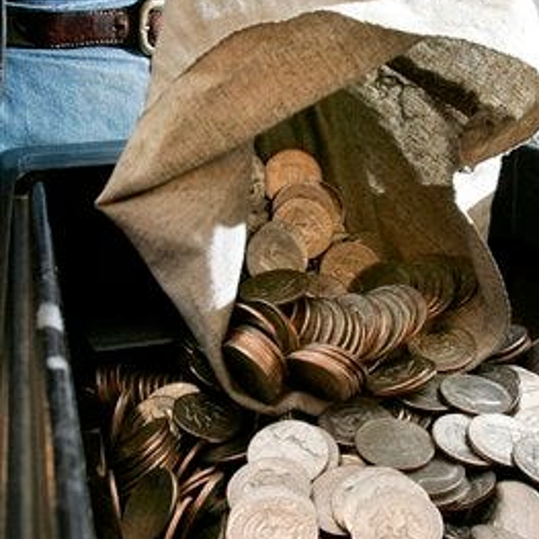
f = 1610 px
> Camera-to-belt buckle range?
1: 2.1 feet
2: 4.1 feet
3: 1.0 feet
4: 8.3 feet
2
> Checking: how far is the leather belt at 89,25 from my camera right now?
1: 1.6 feet
2: 4.1 feet
3: 2.6 feet
2
